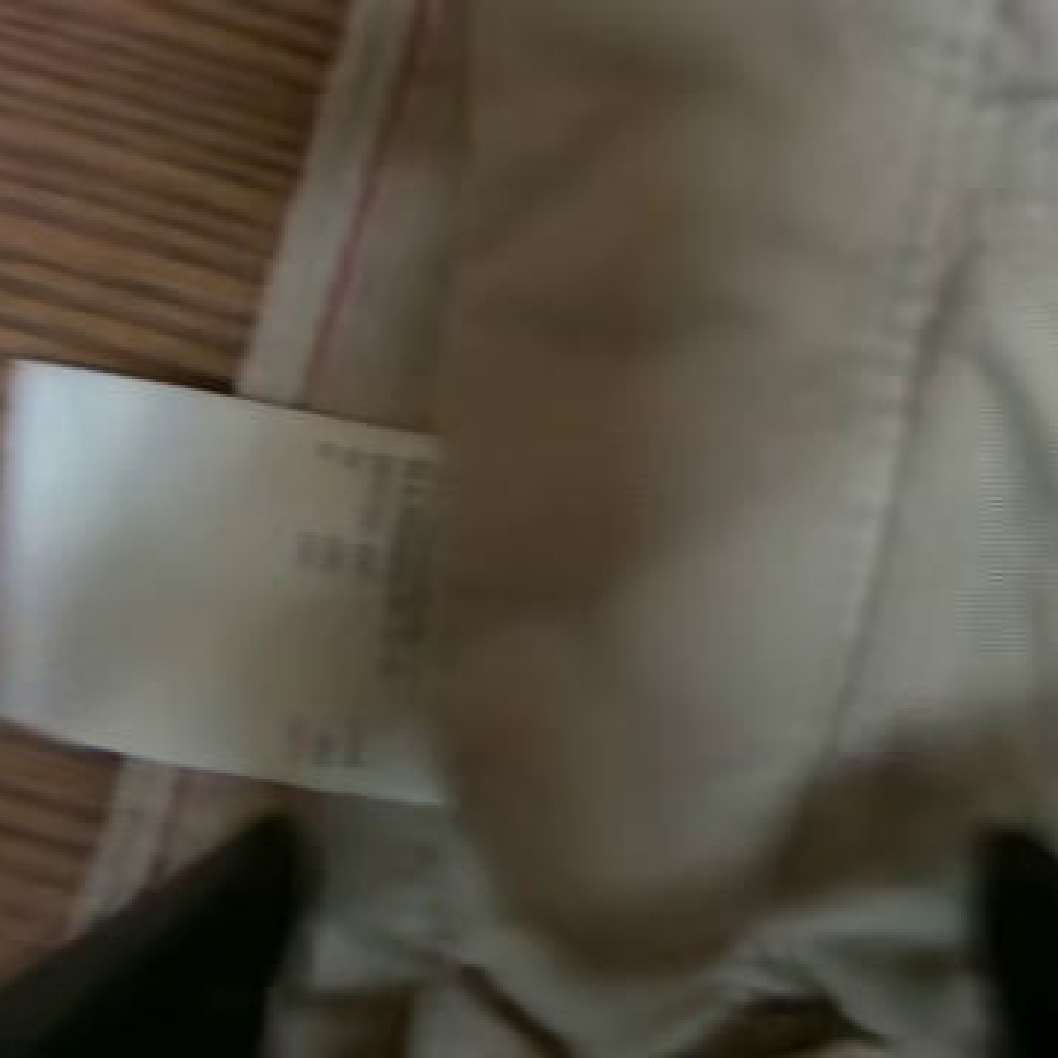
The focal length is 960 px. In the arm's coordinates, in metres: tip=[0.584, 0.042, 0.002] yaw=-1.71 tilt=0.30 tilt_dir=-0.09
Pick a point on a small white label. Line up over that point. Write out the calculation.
Small white label: at (213, 574)
Going straight down, the gripper lands at: (644, 870)
Error right in the picture: about -0.045 m
Error up in the picture: about 0.028 m
Picture right, in the arm's axes = (cos(yaw), sin(yaw)) = (cos(-1.71), sin(-1.71)) = (-0.139, -0.990)
Picture up, in the arm's axes = (-sin(yaw), cos(yaw)) = (0.990, -0.139)
Move = error right * picture right + error up * picture up = -0.045 * (-0.139, -0.990) + 0.028 * (0.990, -0.139) = (0.034, 0.041) m
Goal = tip + move = (0.584, 0.042) + (0.034, 0.041) = (0.618, 0.083) m
Length of the move = sqrt(0.034^2 + 0.041^2) = 0.053 m
Already lined up (within 0.02 m)? 0.053 >= 0.02, so no
